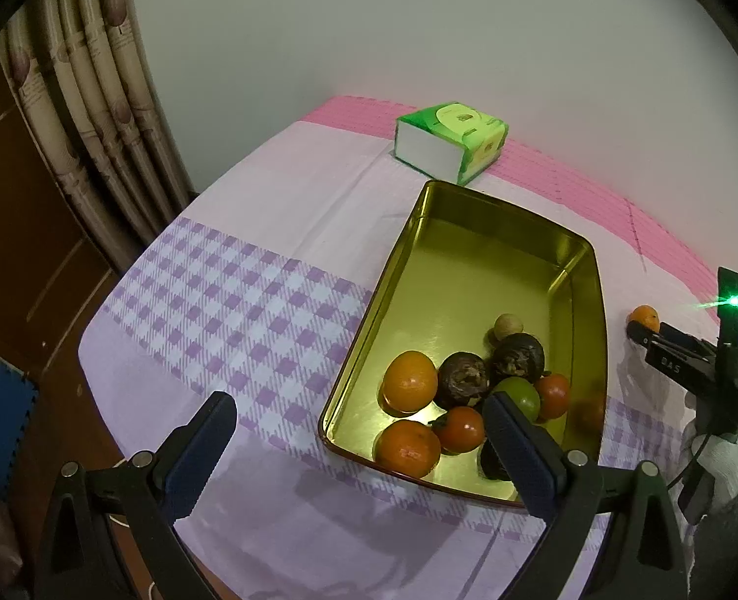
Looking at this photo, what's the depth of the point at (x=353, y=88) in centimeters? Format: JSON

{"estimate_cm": 48}

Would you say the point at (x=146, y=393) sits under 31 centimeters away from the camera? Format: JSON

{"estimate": true}

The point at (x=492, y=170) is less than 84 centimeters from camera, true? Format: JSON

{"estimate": true}

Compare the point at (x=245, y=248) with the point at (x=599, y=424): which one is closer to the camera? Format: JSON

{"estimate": "point at (x=599, y=424)"}

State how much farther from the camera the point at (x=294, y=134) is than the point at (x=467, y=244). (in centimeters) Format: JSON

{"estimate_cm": 11}

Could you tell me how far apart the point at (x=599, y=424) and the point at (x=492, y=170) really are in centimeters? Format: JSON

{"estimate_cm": 34}

